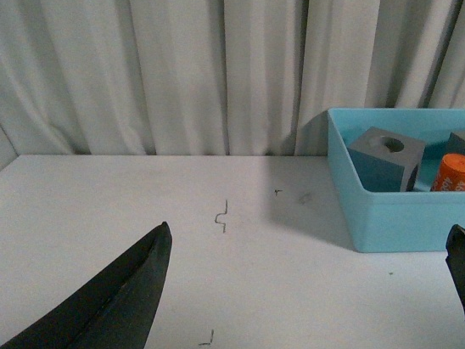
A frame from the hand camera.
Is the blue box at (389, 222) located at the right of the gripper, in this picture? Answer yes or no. Yes
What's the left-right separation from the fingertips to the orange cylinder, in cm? Right: 23.1 cm
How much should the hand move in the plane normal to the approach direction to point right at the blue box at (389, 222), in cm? Right: 13.1 cm, then down: 19.8 cm
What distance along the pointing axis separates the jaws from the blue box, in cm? Around 23.1 cm
